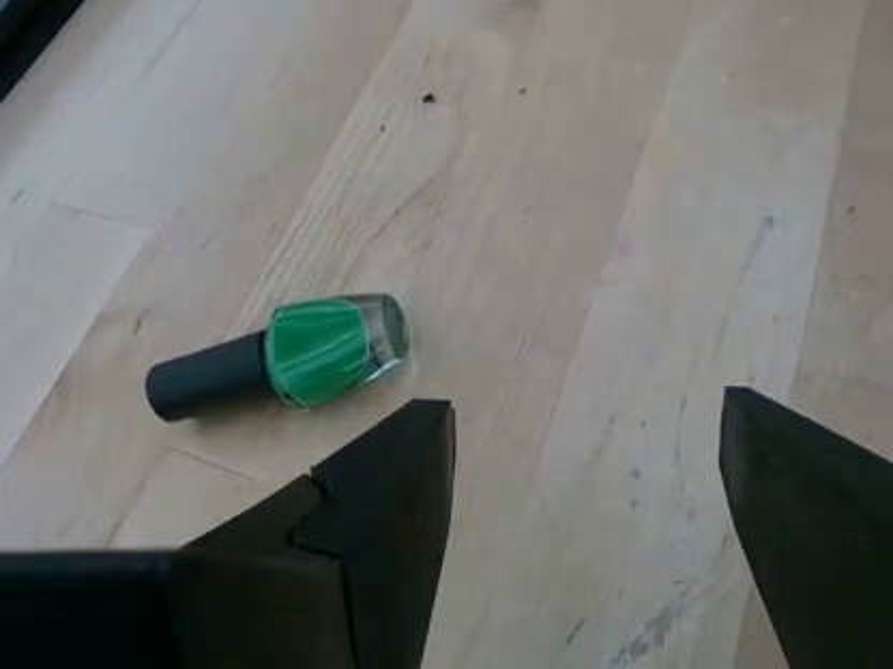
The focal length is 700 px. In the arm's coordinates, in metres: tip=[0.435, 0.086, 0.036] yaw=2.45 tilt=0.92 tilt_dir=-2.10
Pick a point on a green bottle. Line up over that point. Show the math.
Green bottle: pixel (312, 352)
Going straight down, the gripper lands at: (613, 483)
Error right in the picture ≈ -0.065 m
Error up in the picture ≈ 0.030 m
Picture right, in the arm's axes = (cos(yaw), sin(yaw)) = (cos(2.45), sin(2.45)) = (-0.770, 0.638)
Picture up, in the arm's axes = (-sin(yaw), cos(yaw)) = (-0.638, -0.770)
Move = error right × picture right + error up × picture up = -0.065 × (-0.770, 0.638) + 0.030 × (-0.638, -0.770) = (0.031, -0.065) m
Goal = tip + move = (0.435, 0.086) + (0.031, -0.065) = (0.466, 0.021) m
Distance to move = √(0.031² + (-0.065)²) = 0.072 m
Lined up to begin with (within 0.02 m)? 0.072 ≥ 0.02, so no
